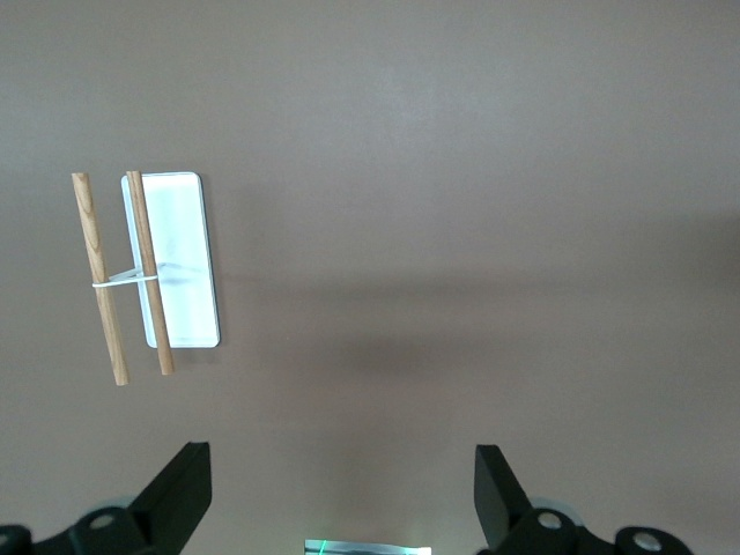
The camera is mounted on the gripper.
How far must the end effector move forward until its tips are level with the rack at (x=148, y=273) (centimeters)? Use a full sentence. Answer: The forward offset of the rack at (x=148, y=273) from the gripper's fingertips along the gripper's pointing direction is 35.3 centimeters.
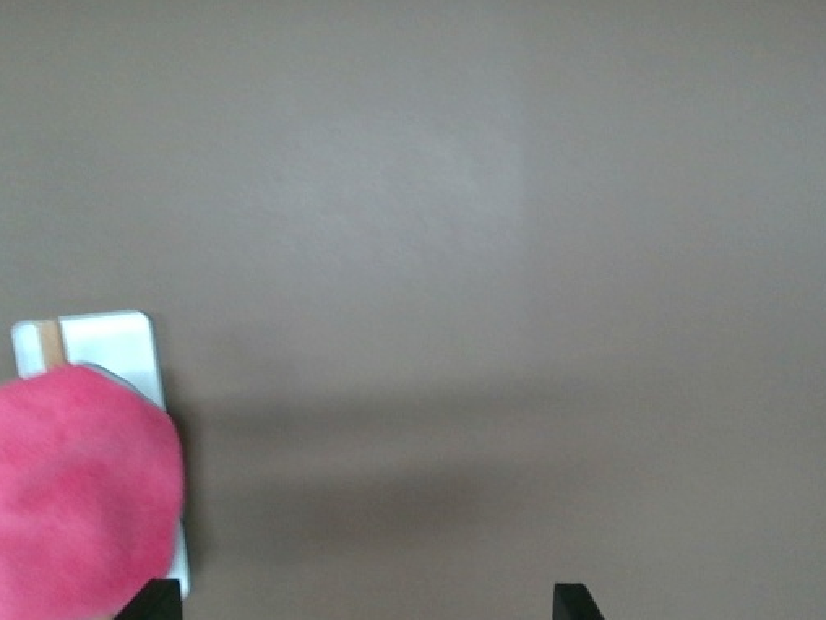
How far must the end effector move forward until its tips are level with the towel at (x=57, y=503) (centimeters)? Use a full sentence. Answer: The forward offset of the towel at (x=57, y=503) from the gripper's fingertips along the gripper's pointing direction is 23.3 centimeters.
